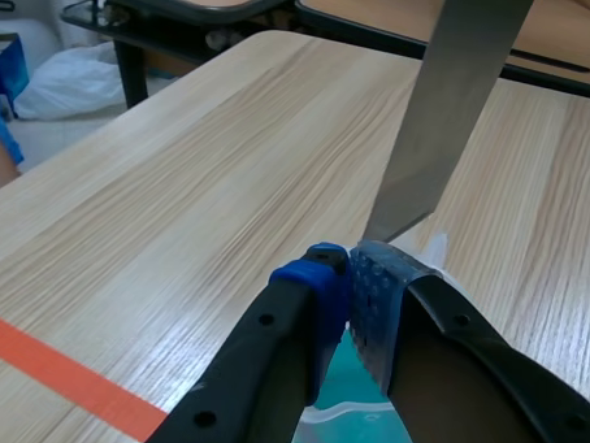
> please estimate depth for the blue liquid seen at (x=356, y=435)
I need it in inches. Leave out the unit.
8
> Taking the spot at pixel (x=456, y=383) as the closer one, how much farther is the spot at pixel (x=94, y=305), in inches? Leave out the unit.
10
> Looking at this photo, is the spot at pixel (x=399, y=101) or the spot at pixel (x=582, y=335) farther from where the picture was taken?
spot at pixel (x=399, y=101)
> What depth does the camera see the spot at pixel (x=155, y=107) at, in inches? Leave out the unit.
22
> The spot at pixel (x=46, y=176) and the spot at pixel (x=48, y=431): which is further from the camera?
spot at pixel (x=46, y=176)
